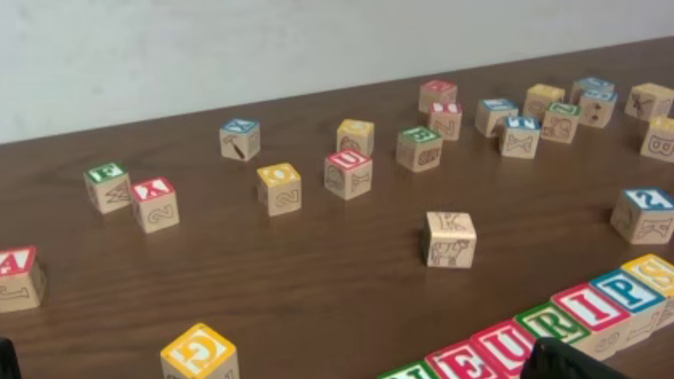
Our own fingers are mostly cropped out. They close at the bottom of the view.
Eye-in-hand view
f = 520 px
approach-axis distance from fingertips to the baseball-faced cube at (201, 354) - 5.3 inches
the blue-faced cube at (645, 212) distance from fingertips - 15.0 inches
remaining fingertip advance to the yellow-faced cube at (280, 185) - 12.0 inches
the yellow-faced cube at (280, 185) sideways distance from gripper - 0.4 inches right
